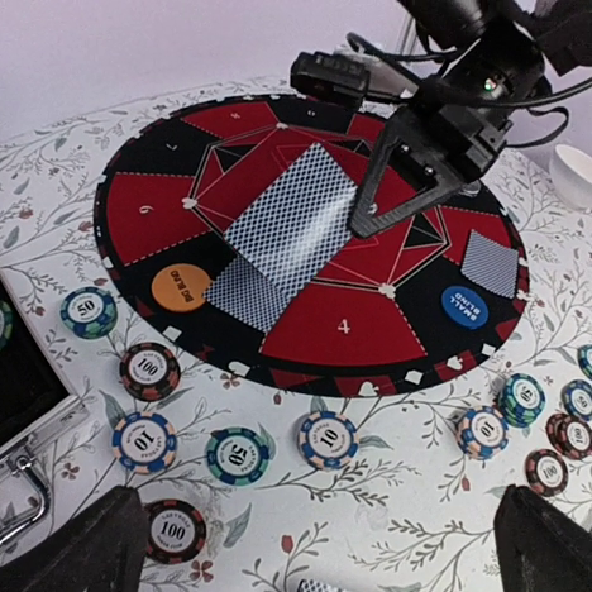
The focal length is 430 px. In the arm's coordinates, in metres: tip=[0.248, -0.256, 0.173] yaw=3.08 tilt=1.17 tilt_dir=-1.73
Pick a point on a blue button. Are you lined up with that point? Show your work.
Blue button: pixel (463, 304)
Spot straight below the gripper: (261, 569)
Gap right in the image ≈ 0.168 m
Gap up in the image ≈ 0.225 m
Image right, in the arm's axes = (cos(yaw), sin(yaw)) = (cos(3.08), sin(3.08)) = (-0.998, 0.062)
Image up, in the arm's axes = (-sin(yaw), cos(yaw)) = (-0.062, -0.998)
Move = gap right × image right + gap up × image up = 0.168 × (-0.998, 0.062) + 0.225 × (-0.062, -0.998) = (-0.182, -0.214) m
New position = tip + move = (0.248, -0.256) + (-0.182, -0.214) = (0.066, -0.470) m
Distance to move = √((-0.182)² + (-0.214)²) = 0.281 m
Lined up (within 0.02 m)? 0.281 ≥ 0.02, so no
